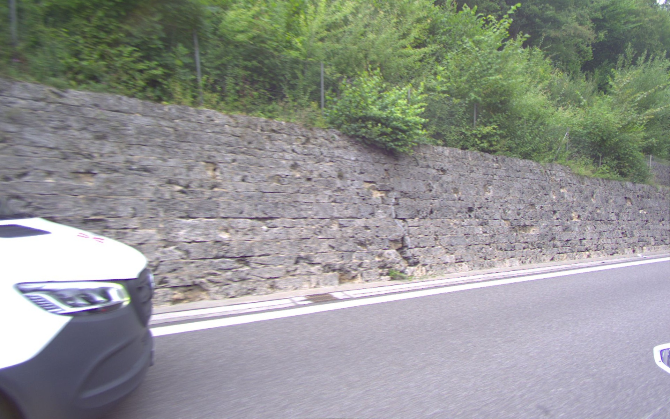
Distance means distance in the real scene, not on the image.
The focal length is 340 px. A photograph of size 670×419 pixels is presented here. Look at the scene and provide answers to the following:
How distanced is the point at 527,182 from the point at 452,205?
12.2ft

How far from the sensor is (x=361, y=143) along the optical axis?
7.73m

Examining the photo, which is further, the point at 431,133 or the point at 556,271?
the point at 431,133

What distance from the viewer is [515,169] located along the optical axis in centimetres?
1073

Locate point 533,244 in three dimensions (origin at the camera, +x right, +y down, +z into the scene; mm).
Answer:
(5810, 935, 10190)

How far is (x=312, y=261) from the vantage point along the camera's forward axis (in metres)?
6.45

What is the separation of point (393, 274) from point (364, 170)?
225cm

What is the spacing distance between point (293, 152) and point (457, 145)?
17.6 feet

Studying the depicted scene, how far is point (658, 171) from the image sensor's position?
19810 millimetres

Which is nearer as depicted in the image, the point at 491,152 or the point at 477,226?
the point at 477,226

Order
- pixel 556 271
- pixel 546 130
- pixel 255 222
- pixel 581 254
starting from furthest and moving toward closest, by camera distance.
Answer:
pixel 546 130 → pixel 581 254 → pixel 556 271 → pixel 255 222

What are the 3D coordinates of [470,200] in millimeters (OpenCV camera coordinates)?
(3557, -303, 9186)

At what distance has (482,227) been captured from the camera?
9.22 m

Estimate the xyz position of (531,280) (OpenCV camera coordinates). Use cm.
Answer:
(424, 144, 751)

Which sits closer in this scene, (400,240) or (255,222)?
(255,222)

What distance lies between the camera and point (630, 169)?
50.9ft

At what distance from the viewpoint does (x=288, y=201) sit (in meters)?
6.48

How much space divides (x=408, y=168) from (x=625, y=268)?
6628 mm

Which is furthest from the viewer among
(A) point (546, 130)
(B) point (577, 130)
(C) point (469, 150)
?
(B) point (577, 130)

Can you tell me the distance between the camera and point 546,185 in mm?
11339

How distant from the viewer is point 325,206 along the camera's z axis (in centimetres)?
686

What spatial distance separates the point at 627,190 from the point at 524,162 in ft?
24.3

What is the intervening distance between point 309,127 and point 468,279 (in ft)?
15.1
